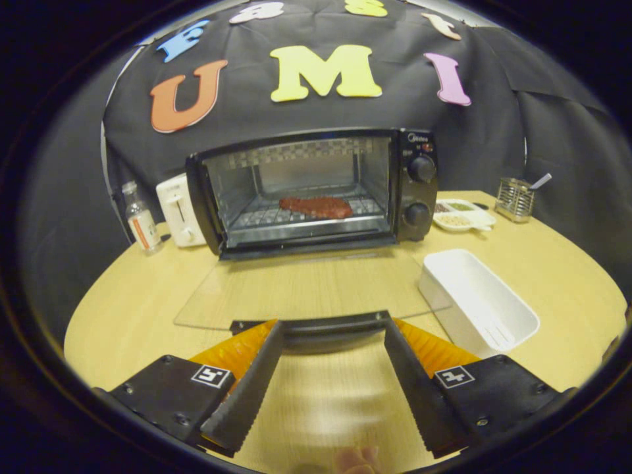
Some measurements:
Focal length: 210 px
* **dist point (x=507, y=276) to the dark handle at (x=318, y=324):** 28 cm.
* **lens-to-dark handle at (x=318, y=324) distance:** 15 cm.
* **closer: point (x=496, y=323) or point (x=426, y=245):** Point (x=496, y=323).
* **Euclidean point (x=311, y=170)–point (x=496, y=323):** 48 cm.
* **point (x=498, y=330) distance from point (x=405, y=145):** 27 cm.
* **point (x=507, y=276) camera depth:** 21 cm.
